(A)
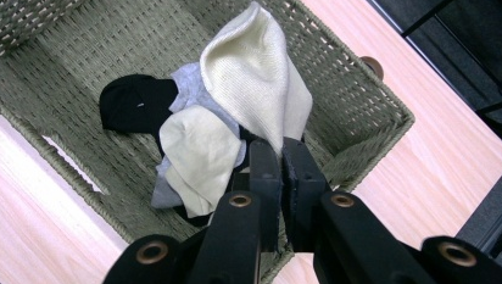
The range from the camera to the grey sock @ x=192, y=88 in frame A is 12.6 inches.
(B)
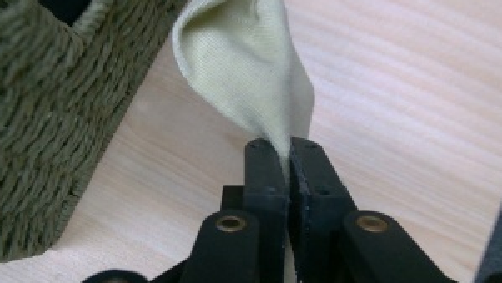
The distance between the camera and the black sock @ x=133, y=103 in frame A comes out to 12.6 inches.
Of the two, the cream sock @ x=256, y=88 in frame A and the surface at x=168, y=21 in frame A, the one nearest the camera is the cream sock @ x=256, y=88 in frame A.
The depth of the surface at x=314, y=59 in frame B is 7.8 inches.
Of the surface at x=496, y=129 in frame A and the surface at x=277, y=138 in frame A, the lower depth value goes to the surface at x=277, y=138 in frame A.
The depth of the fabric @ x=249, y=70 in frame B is 4.7 inches.
